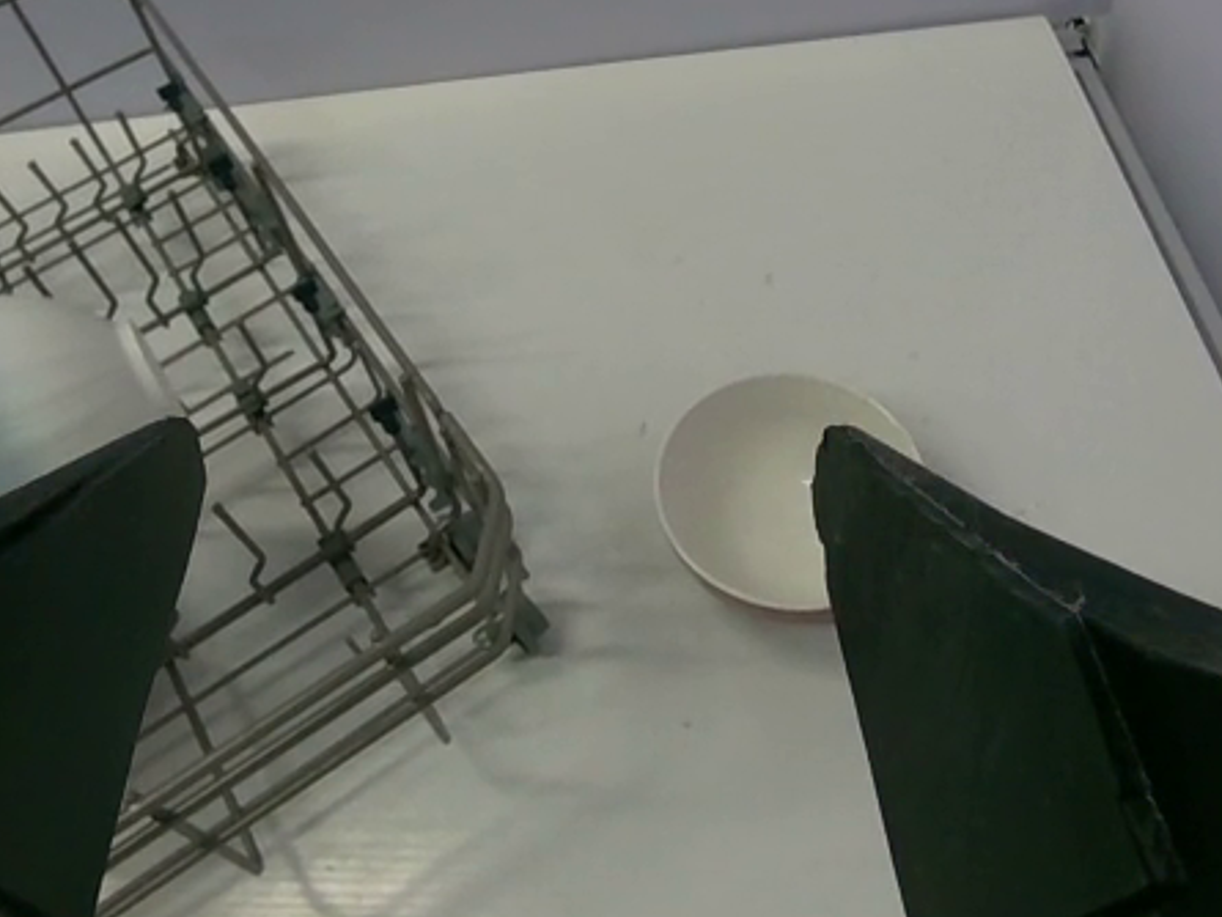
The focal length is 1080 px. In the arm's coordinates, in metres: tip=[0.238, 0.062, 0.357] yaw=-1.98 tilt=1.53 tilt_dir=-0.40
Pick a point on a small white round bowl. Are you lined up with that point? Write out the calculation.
Small white round bowl: pixel (740, 459)
Where the gripper would land if it went straight down: (661, 897)
Gap right in the picture: about 0.049 m
Gap up in the picture: about 0.189 m
Picture right, in the arm's axes = (cos(yaw), sin(yaw)) = (cos(-1.98), sin(-1.98)) = (-0.398, -0.917)
Picture up, in the arm's axes = (-sin(yaw), cos(yaw)) = (0.917, -0.398)
Move = gap right * picture right + gap up * picture up = 0.049 * (-0.398, -0.917) + 0.189 * (0.917, -0.398) = (0.154, -0.120) m
New position = tip + move = (0.238, 0.062) + (0.154, -0.120) = (0.392, -0.058) m
Distance to move = sqrt(0.154^2 + (-0.120)^2) = 0.195 m
Lined up (within 0.02 m)? 0.195 >= 0.02, so no
